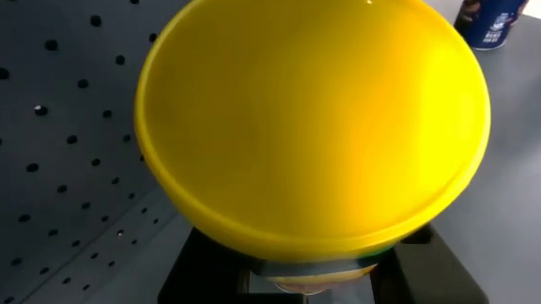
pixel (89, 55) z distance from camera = 0.200 metres.
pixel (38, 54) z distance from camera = 0.180 metres.
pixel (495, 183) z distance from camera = 0.279 metres.
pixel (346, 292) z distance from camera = 0.242 metres.
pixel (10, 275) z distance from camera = 0.222 metres.
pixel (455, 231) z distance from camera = 0.256 metres.
